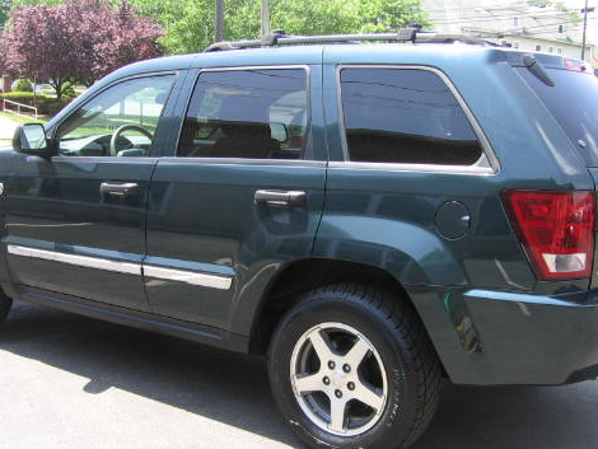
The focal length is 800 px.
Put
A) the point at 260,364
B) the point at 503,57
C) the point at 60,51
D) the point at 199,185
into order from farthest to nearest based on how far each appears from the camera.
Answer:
the point at 60,51, the point at 260,364, the point at 199,185, the point at 503,57

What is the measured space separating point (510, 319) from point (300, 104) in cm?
141

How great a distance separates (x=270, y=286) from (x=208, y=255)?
1.31ft

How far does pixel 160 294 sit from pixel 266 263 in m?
0.76

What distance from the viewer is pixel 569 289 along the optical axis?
3107mm

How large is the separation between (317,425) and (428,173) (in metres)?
1.27

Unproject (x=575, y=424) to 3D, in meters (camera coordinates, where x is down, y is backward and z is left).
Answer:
(1.05, -4.16, -1.45)

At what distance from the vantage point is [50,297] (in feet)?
15.8

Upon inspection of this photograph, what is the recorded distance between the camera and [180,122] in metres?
4.21

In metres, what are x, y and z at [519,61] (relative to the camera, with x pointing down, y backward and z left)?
(-0.69, -3.40, -0.94)

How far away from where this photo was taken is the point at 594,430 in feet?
13.4

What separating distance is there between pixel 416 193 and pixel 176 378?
212 cm

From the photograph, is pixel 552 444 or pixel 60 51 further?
pixel 60 51

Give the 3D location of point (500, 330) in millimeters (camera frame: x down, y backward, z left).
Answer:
(417, -3140, -795)

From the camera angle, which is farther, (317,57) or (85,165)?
(85,165)

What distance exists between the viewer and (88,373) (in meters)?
4.73

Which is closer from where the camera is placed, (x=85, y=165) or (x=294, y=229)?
(x=294, y=229)

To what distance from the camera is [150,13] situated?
56.3 meters

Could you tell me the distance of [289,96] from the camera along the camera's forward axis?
3.84 meters

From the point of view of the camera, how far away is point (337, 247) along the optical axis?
3451 mm

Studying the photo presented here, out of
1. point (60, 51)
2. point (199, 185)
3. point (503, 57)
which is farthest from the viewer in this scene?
point (60, 51)

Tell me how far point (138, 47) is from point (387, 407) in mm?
37995

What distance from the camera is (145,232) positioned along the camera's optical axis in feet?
13.7
